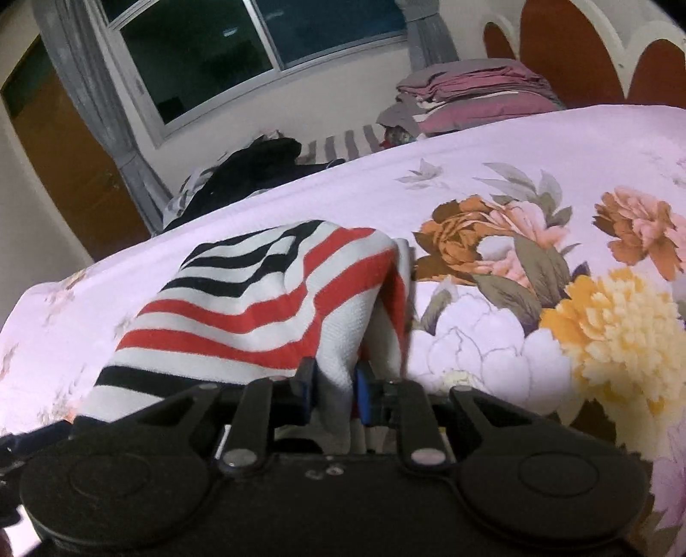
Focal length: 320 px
### Please determine whether the surface at column 163, row 280 is closer to the camera than the surface at column 187, row 132.
Yes.

### Along the viewing direction, how far away is the surface at column 91, row 310 (m)? Round it. Just the number.
0.4

### What distance is the surface at column 310, row 25 from the camera at (m)? Round it. Just the number.
1.3

